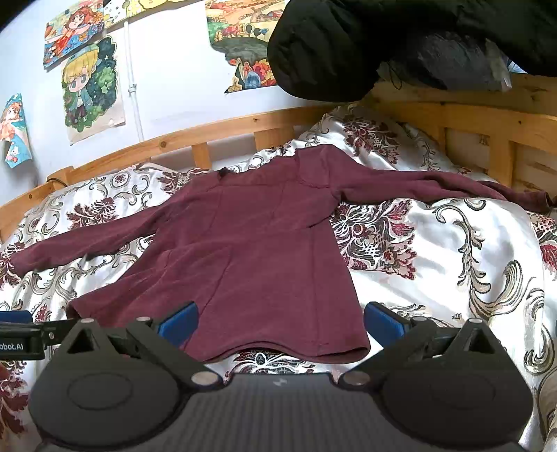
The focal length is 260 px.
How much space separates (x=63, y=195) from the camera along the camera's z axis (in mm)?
515

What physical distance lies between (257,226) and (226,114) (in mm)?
490

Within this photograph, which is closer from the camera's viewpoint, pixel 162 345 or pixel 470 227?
pixel 162 345

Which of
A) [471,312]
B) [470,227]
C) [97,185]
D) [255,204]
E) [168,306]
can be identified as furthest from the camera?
[97,185]

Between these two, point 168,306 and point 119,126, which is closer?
point 168,306

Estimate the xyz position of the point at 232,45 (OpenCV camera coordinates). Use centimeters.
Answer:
(-15.4, -61.1, 62.5)

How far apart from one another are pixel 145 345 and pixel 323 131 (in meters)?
0.633

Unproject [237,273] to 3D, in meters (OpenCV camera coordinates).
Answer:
(-0.056, 0.041, 0.323)

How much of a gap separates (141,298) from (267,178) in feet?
1.180

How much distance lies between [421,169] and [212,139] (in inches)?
22.17

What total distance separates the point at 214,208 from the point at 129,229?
0.646 ft

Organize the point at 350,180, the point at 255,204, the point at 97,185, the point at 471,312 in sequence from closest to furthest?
1. the point at 471,312
2. the point at 350,180
3. the point at 255,204
4. the point at 97,185

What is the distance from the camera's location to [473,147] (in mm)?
372

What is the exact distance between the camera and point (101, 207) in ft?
1.786

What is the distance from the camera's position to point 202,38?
59.7cm

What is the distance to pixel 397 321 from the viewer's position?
0.096 meters

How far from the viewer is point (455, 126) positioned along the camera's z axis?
1.268ft

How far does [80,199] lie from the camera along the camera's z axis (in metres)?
0.518

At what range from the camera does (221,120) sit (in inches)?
26.97

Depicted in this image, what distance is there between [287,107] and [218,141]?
0.794 feet

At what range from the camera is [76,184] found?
563mm

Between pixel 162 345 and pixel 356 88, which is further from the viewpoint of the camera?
pixel 356 88

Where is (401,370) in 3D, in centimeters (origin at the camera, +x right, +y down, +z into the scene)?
(3.0, 3.3, 5.4)
